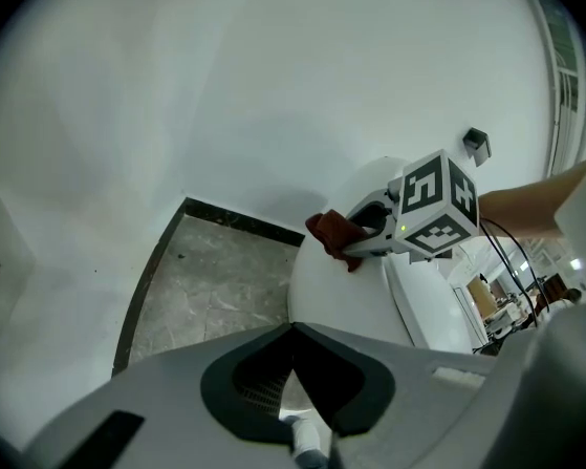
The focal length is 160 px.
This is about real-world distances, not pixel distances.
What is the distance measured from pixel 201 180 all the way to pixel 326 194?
1.707 ft

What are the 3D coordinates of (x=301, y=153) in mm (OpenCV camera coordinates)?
(30, -298, 549)

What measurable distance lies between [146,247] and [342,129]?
734mm

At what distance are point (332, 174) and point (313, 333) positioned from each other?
2.075 feet

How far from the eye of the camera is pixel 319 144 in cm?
53.1

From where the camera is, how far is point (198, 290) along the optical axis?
0.461 metres

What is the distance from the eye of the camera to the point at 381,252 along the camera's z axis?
203mm

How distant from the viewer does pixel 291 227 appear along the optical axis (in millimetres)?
783

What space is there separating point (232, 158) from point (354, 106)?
0.471 meters

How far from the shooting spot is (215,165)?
0.532 meters

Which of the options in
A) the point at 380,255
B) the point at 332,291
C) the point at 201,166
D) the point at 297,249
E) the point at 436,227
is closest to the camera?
the point at 436,227

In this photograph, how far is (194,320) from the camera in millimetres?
389

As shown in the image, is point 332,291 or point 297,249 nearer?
point 332,291

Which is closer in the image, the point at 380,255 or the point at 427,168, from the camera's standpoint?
the point at 427,168

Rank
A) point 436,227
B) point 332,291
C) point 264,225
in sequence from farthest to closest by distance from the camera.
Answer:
point 264,225
point 332,291
point 436,227

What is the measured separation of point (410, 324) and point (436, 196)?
0.618 feet

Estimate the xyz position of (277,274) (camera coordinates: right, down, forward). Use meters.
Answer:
(-0.070, 0.176, 0.681)

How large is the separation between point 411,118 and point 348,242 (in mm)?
648

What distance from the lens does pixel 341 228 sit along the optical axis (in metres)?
0.246

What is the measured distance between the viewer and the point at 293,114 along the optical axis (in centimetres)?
45.5

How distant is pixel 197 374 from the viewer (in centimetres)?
4.0

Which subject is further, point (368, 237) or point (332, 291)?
point (332, 291)

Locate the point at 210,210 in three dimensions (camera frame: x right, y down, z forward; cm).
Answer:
(-36.3, -10.8, 64.9)
